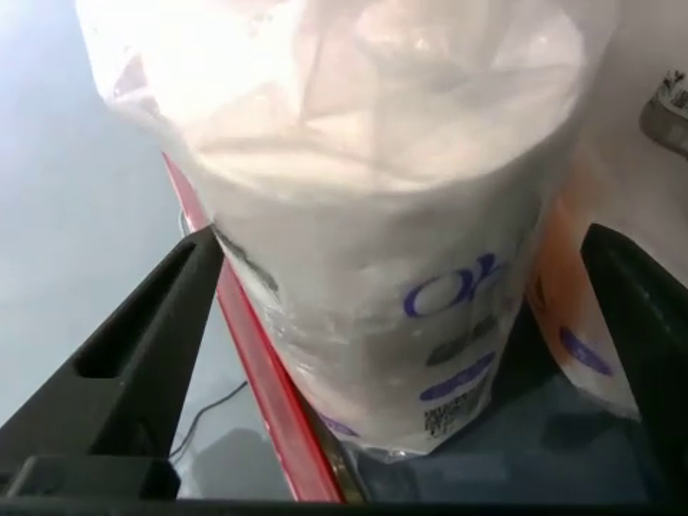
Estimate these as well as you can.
Tell me the distance from the viewpoint to point (678,152).
a) 10.1 centimetres
b) 4.9 centimetres
a
Please identify which of point (513,420) and point (638,310) is nearest the camera.
a) point (513,420)
b) point (638,310)
b
Can you estimate how far point (513,420) is from point (281,400)?
a) 22.2 centimetres
b) 10.3 centimetres
c) 48.0 centimetres
d) 103.5 centimetres
b
Distance to point (36,172) exceeds distance to point (27,366) by how much?
a) 35.5 centimetres
b) 54.6 centimetres
a
Of the two, point (281,400) and point (56,220), which is closest to the camera?
a) point (281,400)
b) point (56,220)
a
